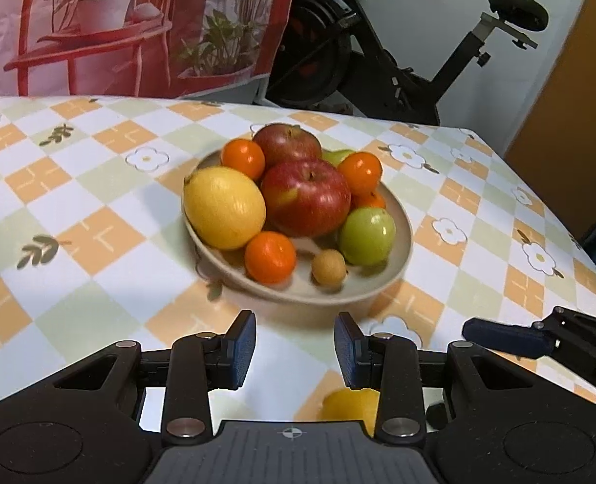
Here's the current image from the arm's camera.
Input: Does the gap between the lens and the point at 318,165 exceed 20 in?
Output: Nope
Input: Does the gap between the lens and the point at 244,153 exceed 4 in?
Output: Yep
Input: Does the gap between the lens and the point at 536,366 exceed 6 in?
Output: Yep
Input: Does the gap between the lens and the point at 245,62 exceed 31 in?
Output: Yep
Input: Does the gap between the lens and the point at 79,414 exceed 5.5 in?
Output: Nope
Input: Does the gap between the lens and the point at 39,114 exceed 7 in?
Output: Yep
